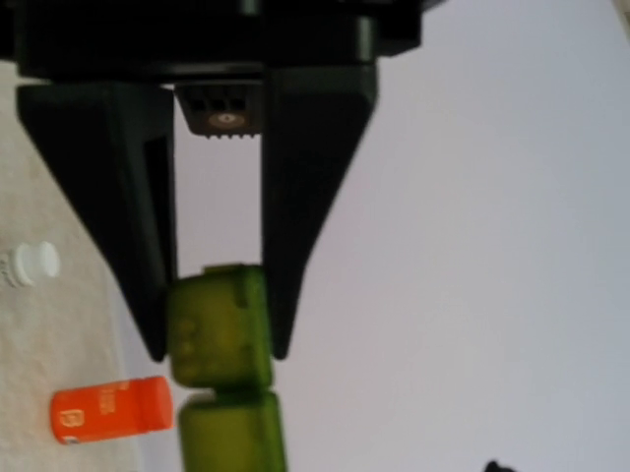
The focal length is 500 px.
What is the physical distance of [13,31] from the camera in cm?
8.3

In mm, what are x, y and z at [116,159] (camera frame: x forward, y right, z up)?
(93, -38, 15)

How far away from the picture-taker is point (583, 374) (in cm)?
68.5

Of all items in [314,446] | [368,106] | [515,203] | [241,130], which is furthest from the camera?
[515,203]

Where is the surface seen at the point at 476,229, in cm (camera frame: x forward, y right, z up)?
(72.2, 24.6, 1.0)

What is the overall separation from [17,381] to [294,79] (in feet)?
1.324

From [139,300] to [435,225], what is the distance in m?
0.647

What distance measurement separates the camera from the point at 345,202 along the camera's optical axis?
0.724m

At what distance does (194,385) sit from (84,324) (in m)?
0.495

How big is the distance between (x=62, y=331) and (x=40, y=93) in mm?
467

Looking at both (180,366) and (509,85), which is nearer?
(180,366)

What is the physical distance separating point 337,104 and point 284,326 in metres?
0.059

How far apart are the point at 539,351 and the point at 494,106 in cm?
38.6

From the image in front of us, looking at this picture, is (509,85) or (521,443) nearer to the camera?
(521,443)

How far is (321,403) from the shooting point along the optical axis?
0.665 meters

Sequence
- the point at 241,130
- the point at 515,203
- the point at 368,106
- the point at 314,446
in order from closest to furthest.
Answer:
the point at 368,106 → the point at 241,130 → the point at 314,446 → the point at 515,203

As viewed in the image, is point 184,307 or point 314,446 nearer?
point 184,307

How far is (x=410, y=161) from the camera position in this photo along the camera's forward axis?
2.426ft

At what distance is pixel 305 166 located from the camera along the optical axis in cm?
9.9

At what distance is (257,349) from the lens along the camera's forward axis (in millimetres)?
108

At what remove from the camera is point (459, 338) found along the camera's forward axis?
68.9 centimetres

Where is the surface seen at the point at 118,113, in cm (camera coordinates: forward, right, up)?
(8.9, -3.6, 2.3)

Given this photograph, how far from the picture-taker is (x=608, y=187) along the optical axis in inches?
29.49
